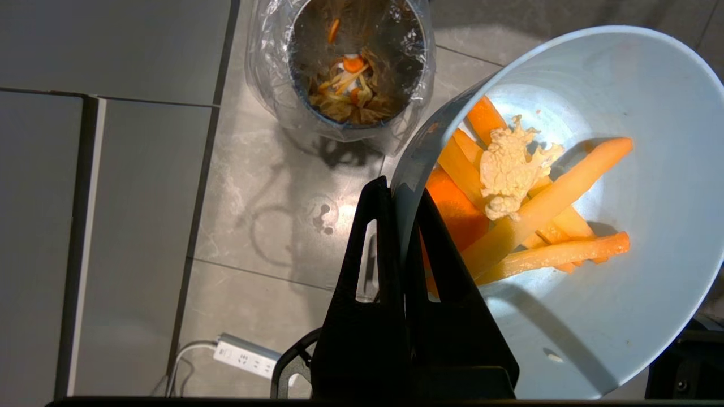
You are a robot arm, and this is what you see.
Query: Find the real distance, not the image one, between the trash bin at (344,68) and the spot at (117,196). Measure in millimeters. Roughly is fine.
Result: Somewhere around 446mm.
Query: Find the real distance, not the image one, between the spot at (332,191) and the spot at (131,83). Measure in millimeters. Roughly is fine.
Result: Somewhere around 467mm.
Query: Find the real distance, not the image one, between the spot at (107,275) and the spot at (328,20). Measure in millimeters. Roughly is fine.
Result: Somewhere around 462mm.
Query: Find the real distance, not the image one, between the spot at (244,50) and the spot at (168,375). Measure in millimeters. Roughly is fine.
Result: Somewhere around 776mm.
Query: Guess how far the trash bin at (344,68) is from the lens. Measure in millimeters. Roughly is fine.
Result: Its depth is about 699mm.
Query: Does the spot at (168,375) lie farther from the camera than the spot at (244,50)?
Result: Yes
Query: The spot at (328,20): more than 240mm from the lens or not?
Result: Yes
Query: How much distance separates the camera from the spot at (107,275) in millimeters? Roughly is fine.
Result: The camera is 464mm from the spot at (107,275).
